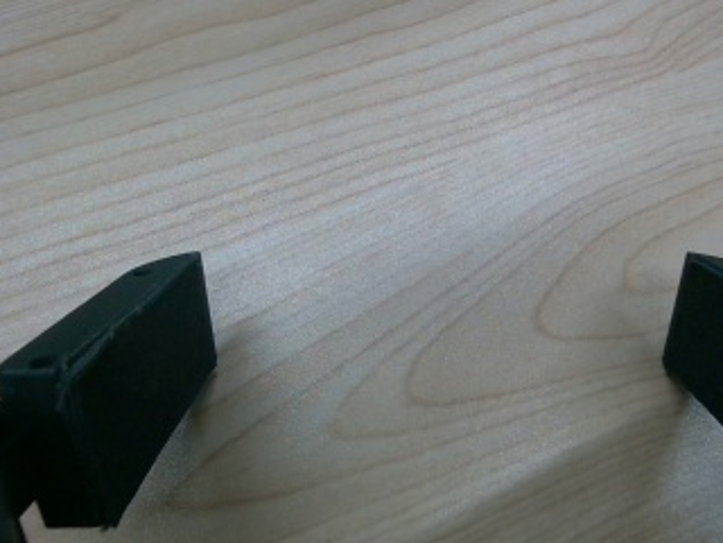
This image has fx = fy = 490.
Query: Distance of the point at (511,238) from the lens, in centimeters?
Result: 10.8 cm or so.
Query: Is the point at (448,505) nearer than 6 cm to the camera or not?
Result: No
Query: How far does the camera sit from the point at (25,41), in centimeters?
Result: 14.2 cm, roughly.
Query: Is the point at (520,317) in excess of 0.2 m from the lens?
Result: No
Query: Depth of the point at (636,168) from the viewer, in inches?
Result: About 4.5 in.
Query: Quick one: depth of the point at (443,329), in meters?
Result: 0.100 m from the camera.
